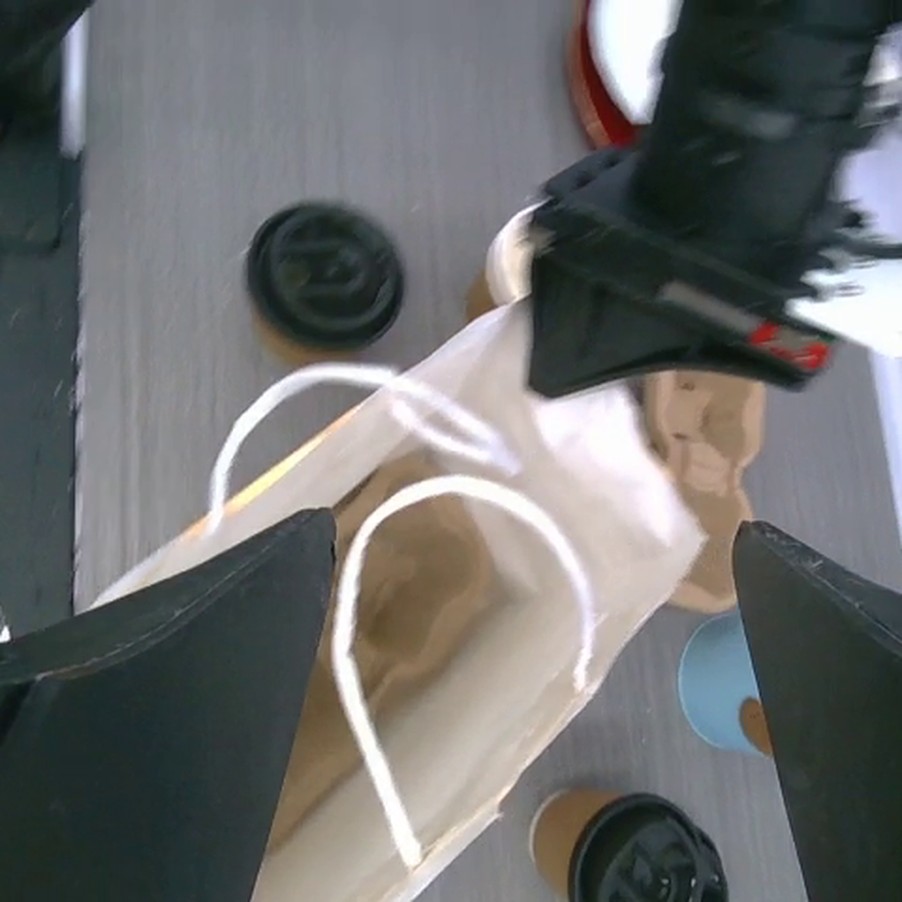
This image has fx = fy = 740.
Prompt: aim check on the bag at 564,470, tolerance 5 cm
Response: no

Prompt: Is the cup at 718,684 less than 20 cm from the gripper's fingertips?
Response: no

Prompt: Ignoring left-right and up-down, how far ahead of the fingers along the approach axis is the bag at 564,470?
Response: 10.8 cm

